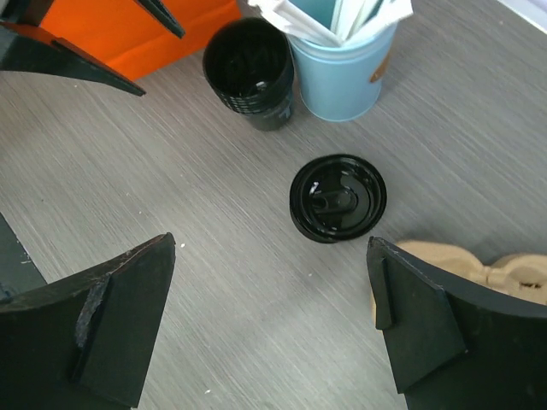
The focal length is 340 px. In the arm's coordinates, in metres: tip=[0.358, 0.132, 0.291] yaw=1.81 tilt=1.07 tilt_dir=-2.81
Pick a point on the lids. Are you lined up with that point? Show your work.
Lids: at (338, 197)
Spot straight below the gripper: (308, 260)
Gap right in the picture ≈ 0.037 m
Gap up in the picture ≈ 0.061 m
Picture right, in the arm's axes = (cos(yaw), sin(yaw)) = (cos(1.81), sin(1.81)) = (-0.237, 0.972)
Picture up, in the arm's axes = (-sin(yaw), cos(yaw)) = (-0.972, -0.237)
Move = gap right × picture right + gap up × picture up = 0.037 × (-0.237, 0.972) + 0.061 × (-0.972, -0.237) = (-0.068, 0.022) m
Target = tip + move = (0.358, 0.132) + (-0.068, 0.022) = (0.290, 0.154) m
Distance to move = √((-0.068)² + 0.022²) = 0.071 m
Lined up (within 0.02 m)? 0.071 ≥ 0.02, so no
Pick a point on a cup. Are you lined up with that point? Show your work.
Cup: at (249, 73)
Spot straight below the gripper: (308, 260)
Gap right in the picture ≈ -0.062 m
Gap up in the picture ≈ 0.219 m
Picture right, in the arm's axes = (cos(yaw), sin(yaw)) = (cos(1.81), sin(1.81)) = (-0.237, 0.972)
Picture up, in the arm's axes = (-sin(yaw), cos(yaw)) = (-0.972, -0.237)
Move = gap right × picture right + gap up × picture up = -0.062 × (-0.237, 0.972) + 0.219 × (-0.972, -0.237) = (-0.198, -0.112) m
Target = tip + move = (0.358, 0.132) + (-0.198, -0.112) = (0.160, 0.020) m
Distance to move = √((-0.198)² + (-0.112)²) = 0.227 m
Lined up (within 0.02 m)? 0.227 ≥ 0.02, so no
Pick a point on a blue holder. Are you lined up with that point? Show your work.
Blue holder: at (343, 77)
Spot straight below the gripper: (308, 260)
Gap right in the picture ≈ 0.044 m
Gap up in the picture ≈ 0.178 m
Picture right, in the arm's axes = (cos(yaw), sin(yaw)) = (cos(1.81), sin(1.81)) = (-0.237, 0.972)
Picture up, in the arm's axes = (-sin(yaw), cos(yaw)) = (-0.972, -0.237)
Move = gap right × picture right + gap up × picture up = 0.044 × (-0.237, 0.972) + 0.178 × (-0.972, -0.237) = (-0.183, 0.001) m
Target = tip + move = (0.358, 0.132) + (-0.183, 0.001) = (0.175, 0.133) m
Distance to move = √((-0.183)² + 0.001²) = 0.183 m
Lined up (within 0.02 m)? 0.183 ≥ 0.02, so no
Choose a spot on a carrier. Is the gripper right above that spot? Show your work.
Carrier: at (479, 266)
Spot straight below the gripper: (308, 260)
Gap right in the picture ≈ 0.171 m
Gap up in the picture ≈ -0.008 m
Picture right, in the arm's axes = (cos(yaw), sin(yaw)) = (cos(1.81), sin(1.81)) = (-0.237, 0.972)
Picture up, in the arm's axes = (-sin(yaw), cos(yaw)) = (-0.972, -0.237)
Move = gap right × picture right + gap up × picture up = 0.171 × (-0.237, 0.972) + (-0.008) × (-0.972, -0.237) = (-0.033, 0.168) m
Target = tip + move = (0.358, 0.132) + (-0.033, 0.168) = (0.325, 0.300) m
Distance to move = √((-0.033)² + 0.168²) = 0.171 m
Lined up (within 0.02 m)? 0.171 ≥ 0.02, so no
